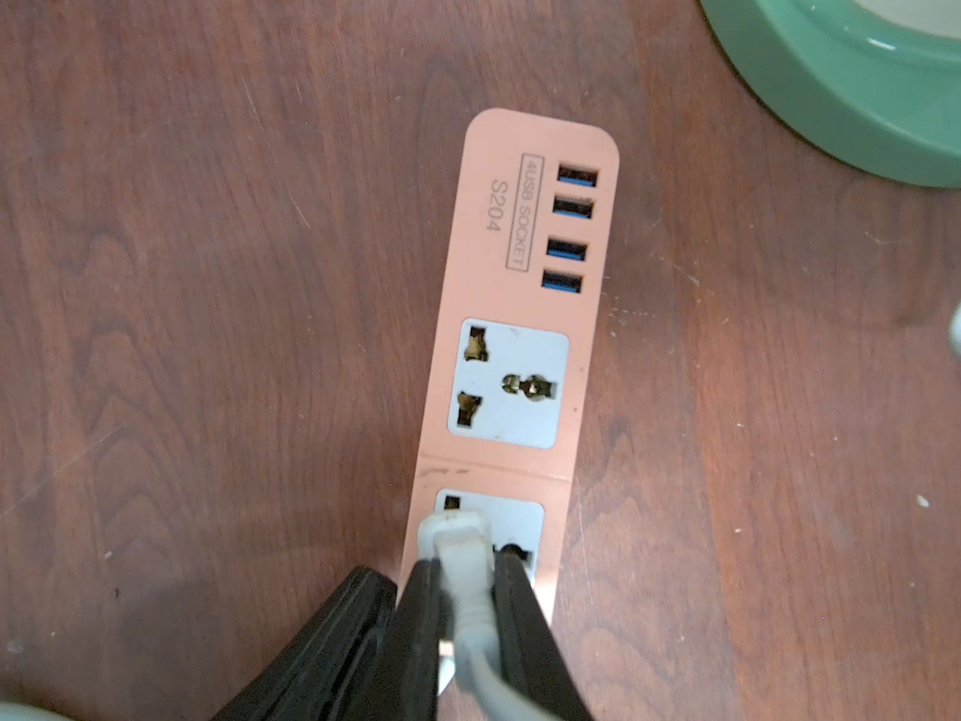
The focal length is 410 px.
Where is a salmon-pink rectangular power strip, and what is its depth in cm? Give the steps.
Location: (539, 166)
Endpoints: (433, 350), (587, 373)
Size in pixels = sqrt((587 - 433)^2 + (373 - 350)^2) = 156 px
Physical size: about 5.9 cm
Distance = focal length * physical size / size in pixels = 410 * 5.9 / 156 = 15.5 cm
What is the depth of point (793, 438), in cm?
16.5
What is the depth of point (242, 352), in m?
0.16
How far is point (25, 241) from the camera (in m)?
0.16
